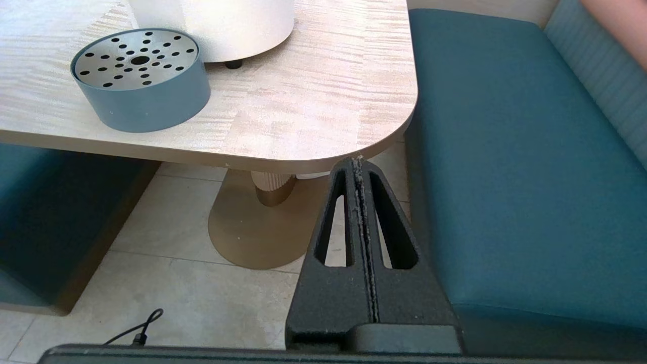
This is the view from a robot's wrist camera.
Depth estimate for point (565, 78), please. 37.0 in
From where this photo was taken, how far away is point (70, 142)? 12.5 in
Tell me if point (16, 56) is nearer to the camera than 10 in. no
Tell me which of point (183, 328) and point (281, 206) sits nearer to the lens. point (183, 328)
